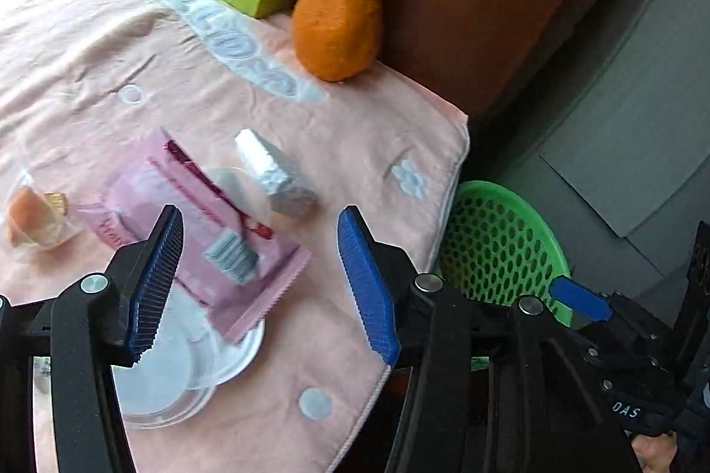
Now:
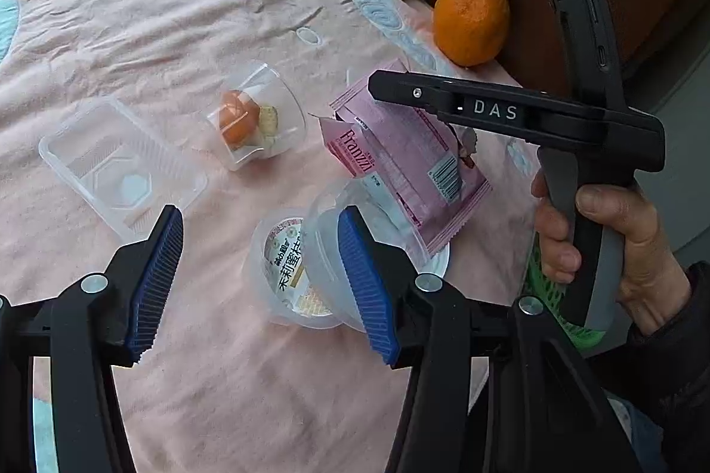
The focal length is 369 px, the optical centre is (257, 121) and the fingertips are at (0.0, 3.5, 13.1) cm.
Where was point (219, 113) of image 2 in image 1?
[8, 211]
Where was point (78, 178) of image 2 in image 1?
out of view
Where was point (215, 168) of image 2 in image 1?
[15, 260]
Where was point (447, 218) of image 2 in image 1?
[249, 295]
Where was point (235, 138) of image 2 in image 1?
[14, 236]
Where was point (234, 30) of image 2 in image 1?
[48, 109]
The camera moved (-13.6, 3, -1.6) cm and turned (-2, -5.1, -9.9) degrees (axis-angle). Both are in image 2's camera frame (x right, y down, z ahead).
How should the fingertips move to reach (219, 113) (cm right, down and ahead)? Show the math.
In image 1: (8, 211)
Lens distortion: too large to triangulate
Estimated depth ≈ 23.5 cm
Right of the camera = (x - centre x) × depth / focal length = (219 - 257) × 23.5 / 369 = -2.4 cm
Down from the camera = (y - centre y) × depth / focal length = (113 - 121) × 23.5 / 369 = -0.5 cm
From the fingertips = (right, down, depth) - fingertips = (-2.4, -0.5, 23.5) - (0.0, 3.5, 13.1) = (-2.4, -4.0, 10.4) cm
Between the fingers? no
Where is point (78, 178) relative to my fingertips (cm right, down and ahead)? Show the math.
In image 1: out of view, so can't triangulate
Estimated depth ≈ 20.3 cm
Right of the camera ≈ -10.9 cm
Down from the camera ≈ 3.4 cm
From the fingertips = (right, down, depth) - fingertips = (-10.9, 3.4, 20.3) - (0.0, 3.5, 13.1) = (-10.9, -0.1, 7.2) cm
Between the fingers? no
